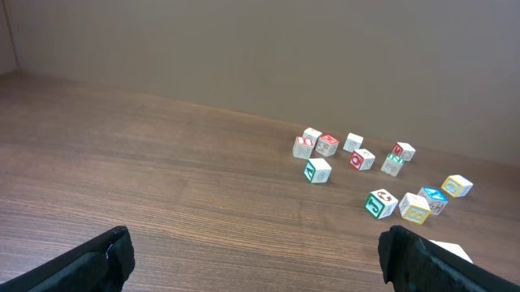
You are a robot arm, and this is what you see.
Question: Looking at the gripper, is the pale figure cube at (414, 208) off to its left or its right?
Answer: right

